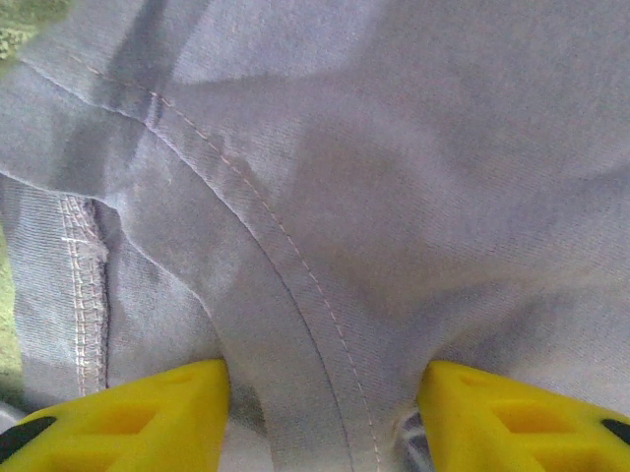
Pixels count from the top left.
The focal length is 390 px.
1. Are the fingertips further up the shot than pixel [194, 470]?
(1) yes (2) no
1
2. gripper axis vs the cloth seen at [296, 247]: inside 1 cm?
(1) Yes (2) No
2
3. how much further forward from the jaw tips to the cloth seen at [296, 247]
0.2 in
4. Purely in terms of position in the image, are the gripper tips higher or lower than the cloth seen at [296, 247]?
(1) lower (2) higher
1
